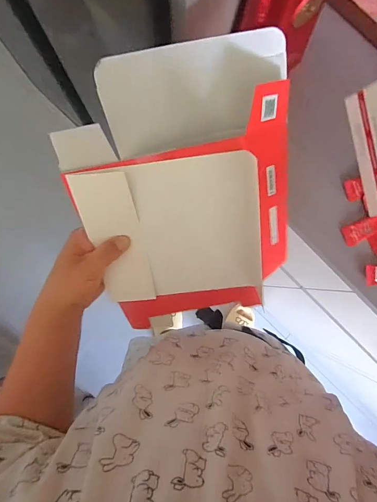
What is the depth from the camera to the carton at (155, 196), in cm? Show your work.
Edge pixels: (164, 45), (164, 329)
Real span across the view ≈ 29.7 cm
Apparent span = 329 − 45 = 284 px
Focal length ≈ 310 px
Distance from the camera = focal length × real span / apparent span = 310 × 29.7 / 284 = 32.4 cm
